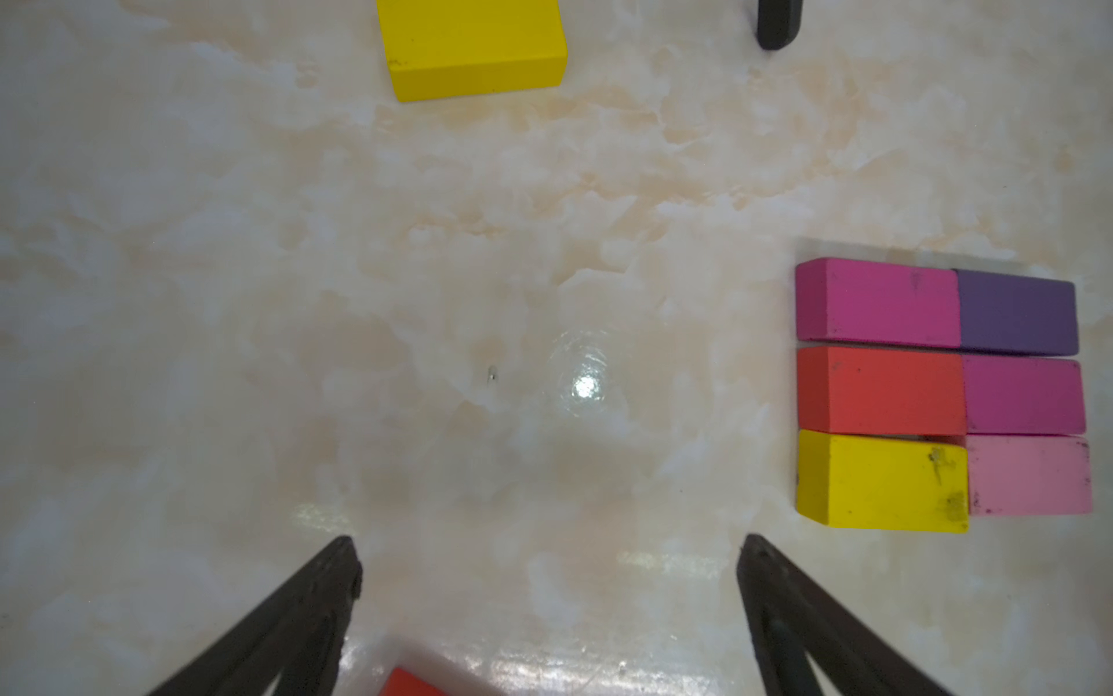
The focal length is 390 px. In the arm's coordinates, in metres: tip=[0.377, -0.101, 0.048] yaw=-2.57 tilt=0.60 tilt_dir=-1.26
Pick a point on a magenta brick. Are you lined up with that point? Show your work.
Magenta brick: at (859, 300)
Where the gripper would land if it went straight down: (532, 511)
Error right in the picture ≈ 0.120 m
Error up in the picture ≈ 0.068 m
Picture right, in the arm's axes = (cos(yaw), sin(yaw)) = (cos(-2.57), sin(-2.57)) = (-0.841, -0.541)
Picture up, in the arm's axes = (-sin(yaw), cos(yaw)) = (0.541, -0.841)
Move = error right × picture right + error up × picture up = 0.120 × (-0.841, -0.541) + 0.068 × (0.541, -0.841) = (-0.064, -0.122) m
Goal = tip + move = (0.377, -0.101) + (-0.064, -0.122) = (0.313, -0.223) m
Length of the move = √((-0.064)² + (-0.122)²) = 0.138 m
Lined up (within 0.02 m)? 0.138 ≥ 0.02, so no
